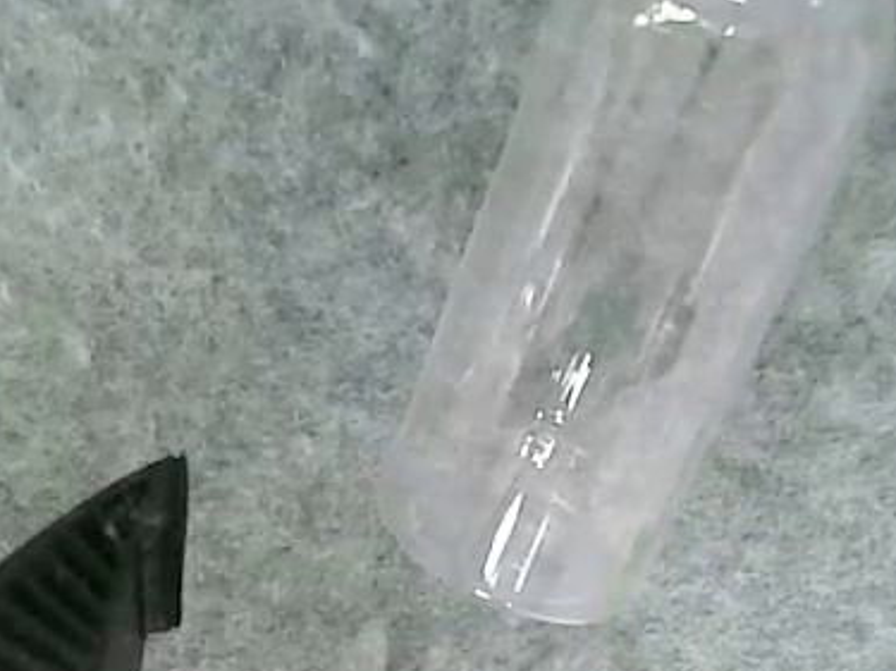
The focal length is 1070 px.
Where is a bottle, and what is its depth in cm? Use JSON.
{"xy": [715, 48], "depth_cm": 16.4}
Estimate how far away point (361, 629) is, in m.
0.20
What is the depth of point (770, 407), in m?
0.19
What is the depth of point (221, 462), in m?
0.19
